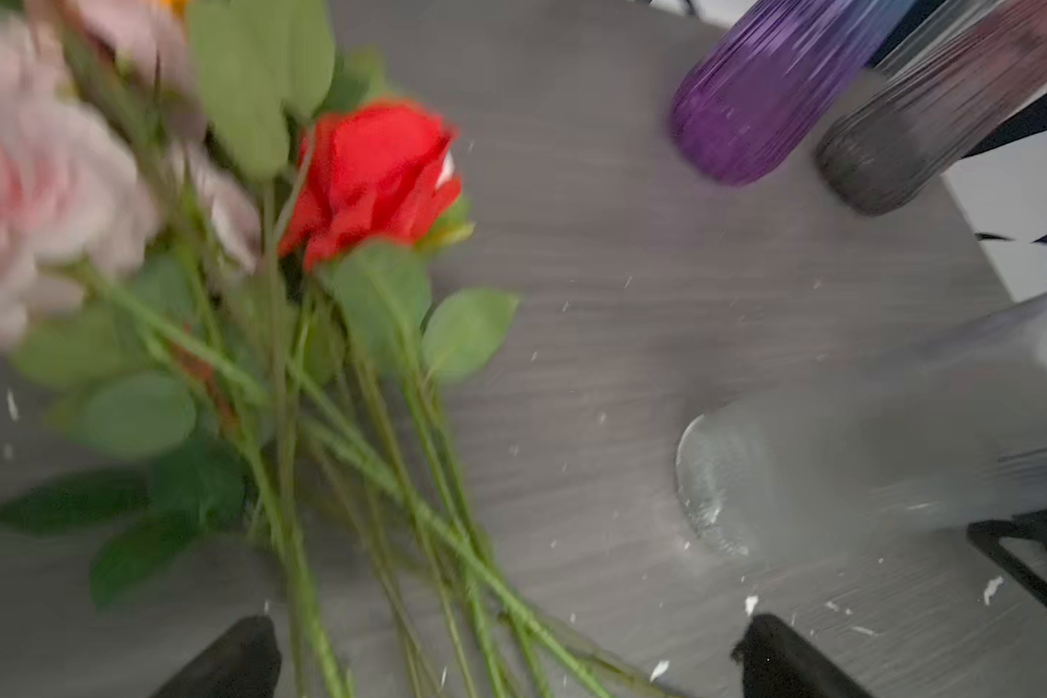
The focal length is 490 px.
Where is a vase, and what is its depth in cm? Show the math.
Location: (783, 64)
Edge pixels: (759, 0), (851, 80)
Span in pixels = √((851 - 759)² + (80 - 0)²) = 122 px
Physical span ≈ 8.5 cm
Distance from the camera = focal length × physical span / span in pixels = 490 × 8.5 / 122 = 34.1 cm
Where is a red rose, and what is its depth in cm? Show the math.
Location: (380, 182)
Edge pixels: (349, 113), (377, 236)
Span in pixels = √((377 - 349)² + (236 - 113)²) = 126 px
Physical span ≈ 4.5 cm
Distance from the camera = focal length × physical span / span in pixels = 490 × 4.5 / 126 = 17.5 cm
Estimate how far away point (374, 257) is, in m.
0.19
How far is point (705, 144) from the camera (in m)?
0.40
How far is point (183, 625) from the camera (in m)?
0.19
